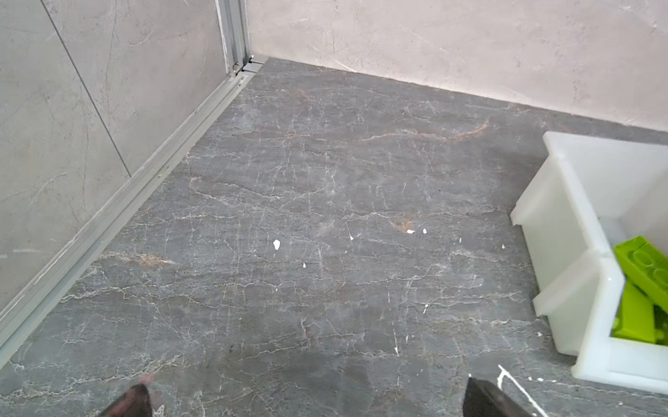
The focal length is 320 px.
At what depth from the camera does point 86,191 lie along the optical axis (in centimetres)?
34.5

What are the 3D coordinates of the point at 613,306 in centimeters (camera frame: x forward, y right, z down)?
(20.7, 17.1, 5.7)

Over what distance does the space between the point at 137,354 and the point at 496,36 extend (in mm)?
547

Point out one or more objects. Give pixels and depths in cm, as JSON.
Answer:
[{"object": "floor", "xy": [301, 250], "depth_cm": 29.5}]

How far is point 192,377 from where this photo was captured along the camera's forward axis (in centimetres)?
21.9

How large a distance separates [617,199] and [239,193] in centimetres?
36.9

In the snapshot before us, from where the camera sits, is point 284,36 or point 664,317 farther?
point 284,36

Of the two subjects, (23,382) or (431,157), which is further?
(431,157)

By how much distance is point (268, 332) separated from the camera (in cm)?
24.4

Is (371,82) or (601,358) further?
(371,82)

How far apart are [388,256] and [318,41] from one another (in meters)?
0.38

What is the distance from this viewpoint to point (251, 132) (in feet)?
1.32

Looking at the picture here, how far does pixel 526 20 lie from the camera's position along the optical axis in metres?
0.45

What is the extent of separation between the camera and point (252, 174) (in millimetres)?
355

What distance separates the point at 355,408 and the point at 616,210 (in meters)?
0.31

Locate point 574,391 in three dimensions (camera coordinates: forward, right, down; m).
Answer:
(0.235, 0.170, 0.123)

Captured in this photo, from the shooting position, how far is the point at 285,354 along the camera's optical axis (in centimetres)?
23.5

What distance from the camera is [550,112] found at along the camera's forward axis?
468 mm
